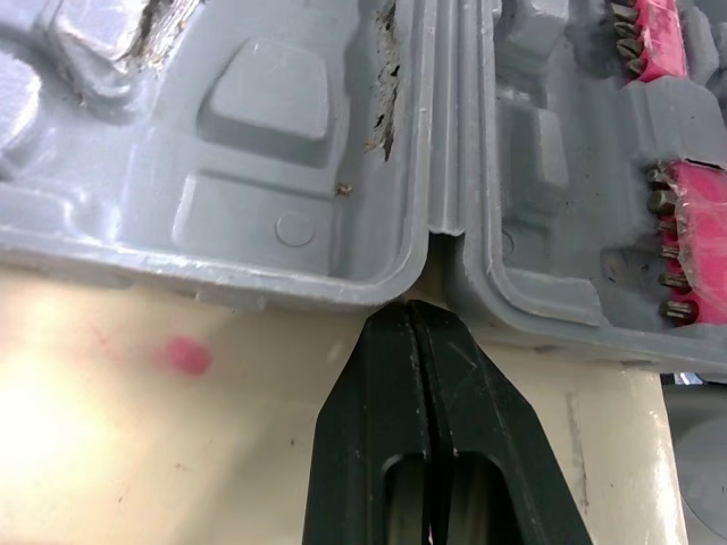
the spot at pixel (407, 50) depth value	10 cm
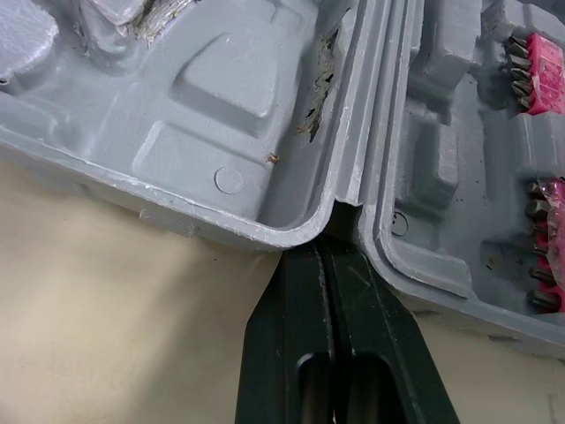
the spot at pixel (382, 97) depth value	10 cm
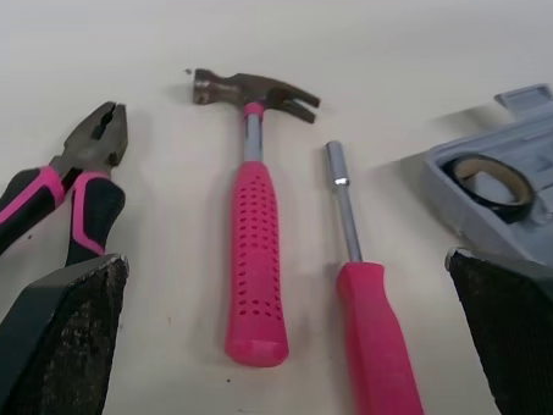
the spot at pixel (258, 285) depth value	18 cm
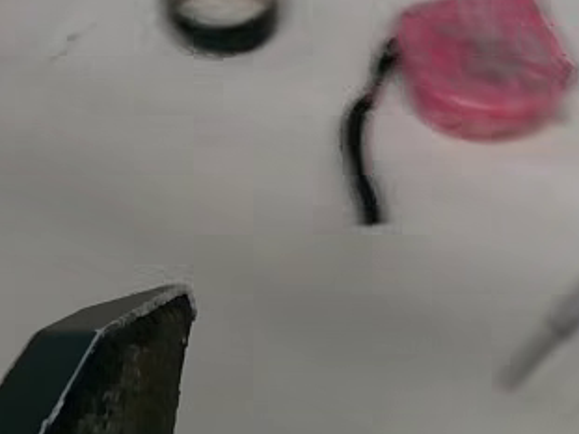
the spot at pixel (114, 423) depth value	8 cm
